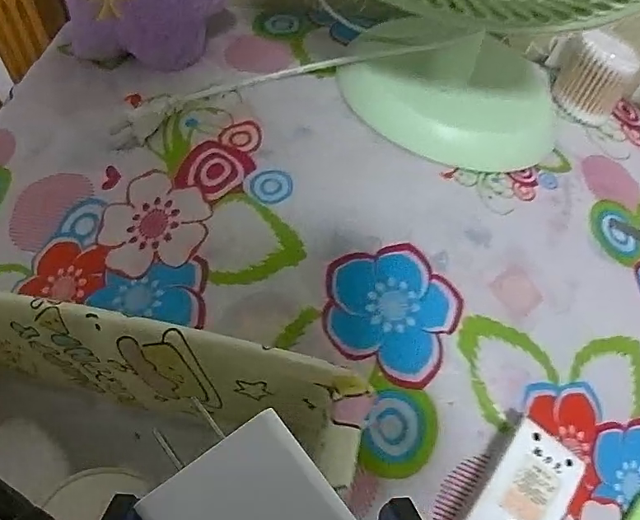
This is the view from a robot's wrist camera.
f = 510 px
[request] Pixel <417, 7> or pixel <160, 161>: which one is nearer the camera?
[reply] pixel <417, 7>
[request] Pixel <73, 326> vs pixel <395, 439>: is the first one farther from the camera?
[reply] no
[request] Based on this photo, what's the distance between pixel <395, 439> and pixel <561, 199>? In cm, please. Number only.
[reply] 21.5
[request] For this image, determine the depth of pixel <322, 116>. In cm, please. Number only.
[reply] 35.5
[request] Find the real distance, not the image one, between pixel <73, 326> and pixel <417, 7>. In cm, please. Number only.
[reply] 22.7
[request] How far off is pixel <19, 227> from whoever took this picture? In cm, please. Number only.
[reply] 29.2
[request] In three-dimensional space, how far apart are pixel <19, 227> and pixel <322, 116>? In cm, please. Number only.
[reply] 21.9
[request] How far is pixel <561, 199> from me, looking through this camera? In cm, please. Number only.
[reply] 33.5
